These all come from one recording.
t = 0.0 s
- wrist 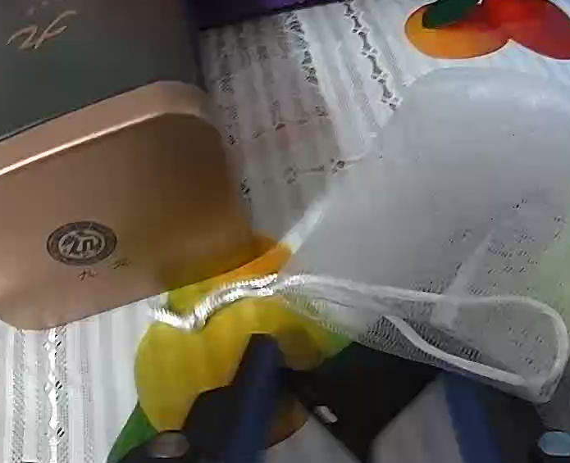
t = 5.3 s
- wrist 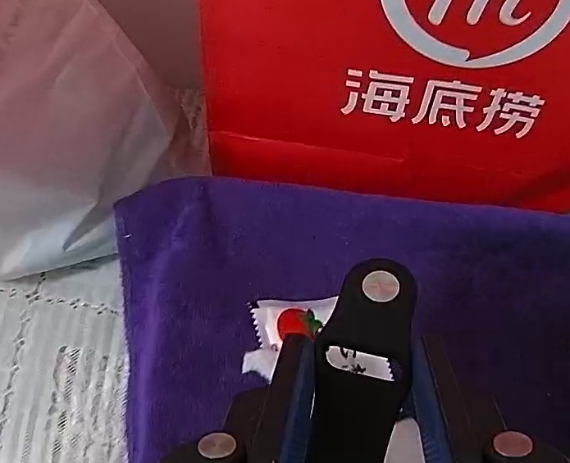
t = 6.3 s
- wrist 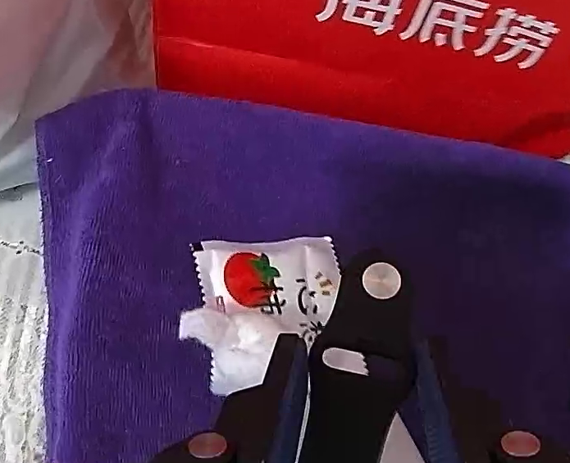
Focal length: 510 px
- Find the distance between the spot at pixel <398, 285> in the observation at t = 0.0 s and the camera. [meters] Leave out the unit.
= 0.134
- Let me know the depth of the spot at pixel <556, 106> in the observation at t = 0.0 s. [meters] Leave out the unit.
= 0.163
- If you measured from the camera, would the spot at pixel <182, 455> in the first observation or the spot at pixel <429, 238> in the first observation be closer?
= spot at pixel <182, 455> in the first observation
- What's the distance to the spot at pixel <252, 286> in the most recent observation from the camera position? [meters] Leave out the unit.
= 0.187
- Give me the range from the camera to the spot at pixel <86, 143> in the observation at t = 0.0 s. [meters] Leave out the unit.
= 0.093
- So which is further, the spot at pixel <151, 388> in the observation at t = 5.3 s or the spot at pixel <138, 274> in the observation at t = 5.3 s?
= spot at pixel <138, 274> in the observation at t = 5.3 s
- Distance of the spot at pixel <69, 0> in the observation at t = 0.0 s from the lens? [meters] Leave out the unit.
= 0.121
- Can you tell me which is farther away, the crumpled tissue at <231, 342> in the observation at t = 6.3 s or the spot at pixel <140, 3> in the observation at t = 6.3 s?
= spot at pixel <140, 3> in the observation at t = 6.3 s
